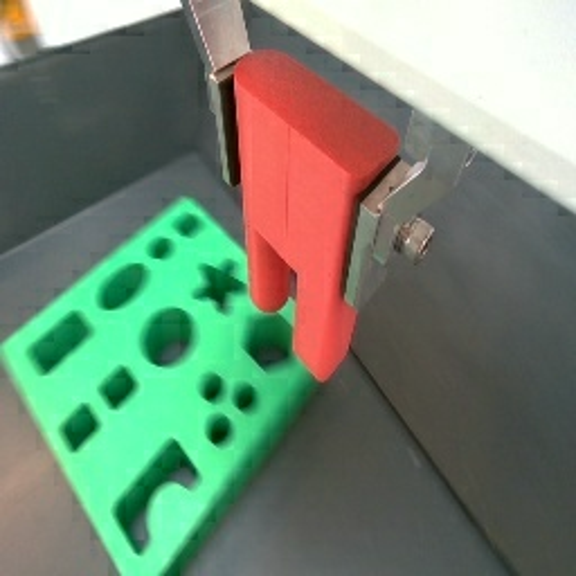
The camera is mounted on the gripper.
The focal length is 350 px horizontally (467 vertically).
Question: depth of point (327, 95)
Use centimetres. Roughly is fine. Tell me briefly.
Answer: 12 cm from the camera.

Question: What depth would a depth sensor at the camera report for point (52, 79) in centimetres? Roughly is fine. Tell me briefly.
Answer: Looks like 41 cm.

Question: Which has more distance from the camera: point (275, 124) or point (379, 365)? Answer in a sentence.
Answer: It's point (379, 365).

